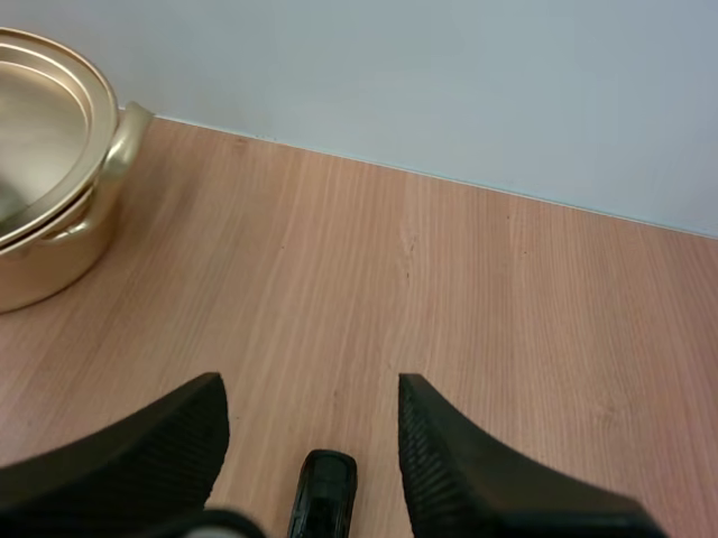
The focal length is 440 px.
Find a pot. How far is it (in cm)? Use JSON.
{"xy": [68, 154], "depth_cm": 21.7}
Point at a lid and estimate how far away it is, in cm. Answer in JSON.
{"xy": [58, 109], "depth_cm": 23.3}
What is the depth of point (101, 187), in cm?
20.6
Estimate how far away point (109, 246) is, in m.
0.267
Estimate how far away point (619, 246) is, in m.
0.332
